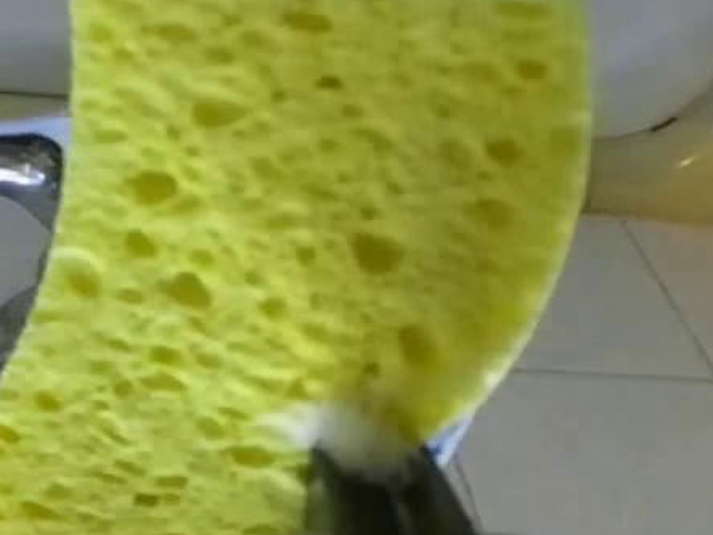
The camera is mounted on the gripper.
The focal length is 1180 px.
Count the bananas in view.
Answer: There are no bananas in view.
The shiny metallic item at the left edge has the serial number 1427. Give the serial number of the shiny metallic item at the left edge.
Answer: Its serial number is 1427.
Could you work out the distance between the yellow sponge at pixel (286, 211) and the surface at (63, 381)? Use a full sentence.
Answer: The segment joining the yellow sponge at pixel (286, 211) and the surface at (63, 381) has a length of 1.4 inches.
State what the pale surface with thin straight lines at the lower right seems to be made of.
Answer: It seems to be made of ceramic tile.
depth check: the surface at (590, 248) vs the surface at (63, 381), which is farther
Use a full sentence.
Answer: Of the surface at (590, 248) and the surface at (63, 381), the one sitting further away is the surface at (590, 248).
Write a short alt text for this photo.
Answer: A yellow sponge full of holes fills much of the view, with a dark-tipped gripper touching its lower edge.
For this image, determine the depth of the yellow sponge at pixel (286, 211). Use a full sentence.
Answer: The camera depth at the yellow sponge at pixel (286, 211) is 5.6 inches.
